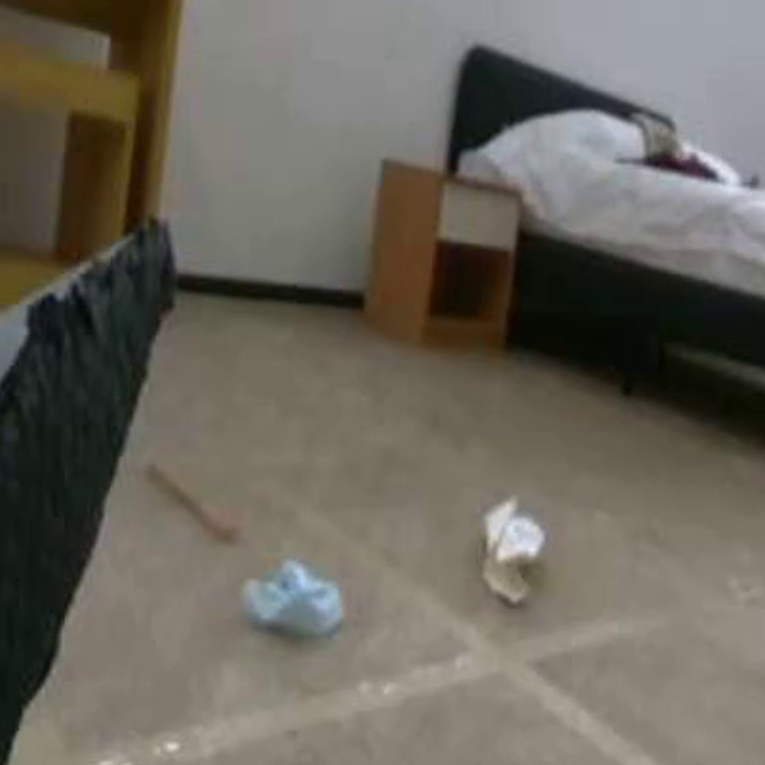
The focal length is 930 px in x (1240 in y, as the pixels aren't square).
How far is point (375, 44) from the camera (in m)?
3.29
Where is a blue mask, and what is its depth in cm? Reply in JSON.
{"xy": [292, 604], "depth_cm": 107.0}
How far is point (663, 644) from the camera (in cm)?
127.3
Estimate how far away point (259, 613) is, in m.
1.07
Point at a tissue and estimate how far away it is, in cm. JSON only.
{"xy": [509, 547], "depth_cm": 133.7}
